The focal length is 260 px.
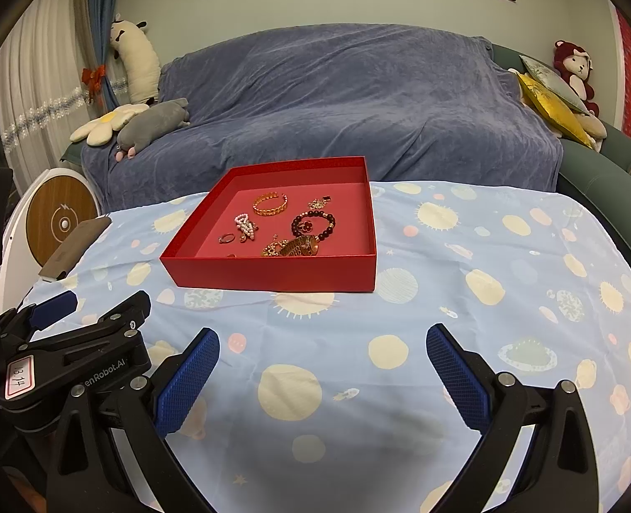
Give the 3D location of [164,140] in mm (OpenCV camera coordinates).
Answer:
(-704, -537, 950)

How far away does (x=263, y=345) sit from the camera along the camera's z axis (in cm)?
22.0

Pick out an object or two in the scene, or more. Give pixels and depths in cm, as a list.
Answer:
- light blue tablecloth (444, 273): 25.5 cm
- blue-grey throw (341, 99): 96.7 cm

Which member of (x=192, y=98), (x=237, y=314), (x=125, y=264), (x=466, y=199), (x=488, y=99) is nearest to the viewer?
(x=237, y=314)

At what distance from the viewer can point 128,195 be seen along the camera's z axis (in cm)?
91.4

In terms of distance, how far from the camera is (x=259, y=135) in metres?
0.80

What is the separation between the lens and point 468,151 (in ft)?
2.35

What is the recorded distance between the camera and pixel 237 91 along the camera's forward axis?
41.58 inches

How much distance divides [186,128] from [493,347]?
4.523 feet

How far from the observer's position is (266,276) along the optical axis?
0.25 meters

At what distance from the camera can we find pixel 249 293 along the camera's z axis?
10.56 inches

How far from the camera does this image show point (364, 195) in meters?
0.39

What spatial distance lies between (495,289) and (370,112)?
0.82 meters

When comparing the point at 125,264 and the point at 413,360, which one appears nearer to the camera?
the point at 413,360

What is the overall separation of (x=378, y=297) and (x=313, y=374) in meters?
0.10

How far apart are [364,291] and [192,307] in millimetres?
188

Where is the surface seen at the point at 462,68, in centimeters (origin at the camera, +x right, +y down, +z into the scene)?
(76.4, -97.7, 89.3)

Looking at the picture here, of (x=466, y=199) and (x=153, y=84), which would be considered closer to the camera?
(x=466, y=199)
